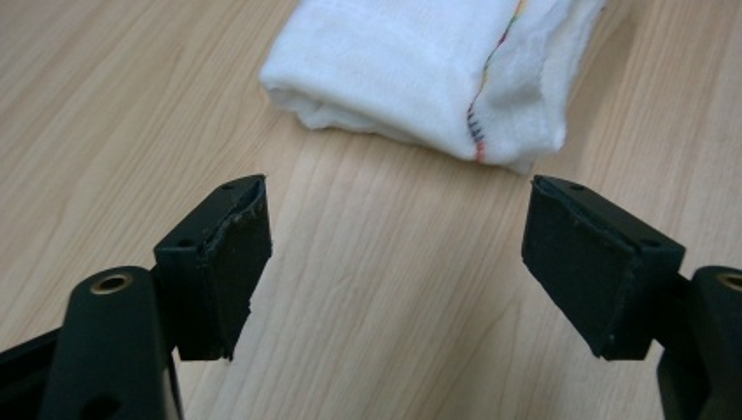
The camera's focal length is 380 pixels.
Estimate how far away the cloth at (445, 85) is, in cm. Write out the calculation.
True size ≈ 12.6 cm
Edge pixels: (263, 85), (569, 85)
Size in the image = 569 − 263 = 306 px
Depth = focal length × true size ÷ size in the image = 380 × 12.6 ÷ 306 = 15.6 cm
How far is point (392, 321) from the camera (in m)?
0.146
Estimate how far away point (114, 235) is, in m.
0.191
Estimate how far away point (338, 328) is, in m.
0.149
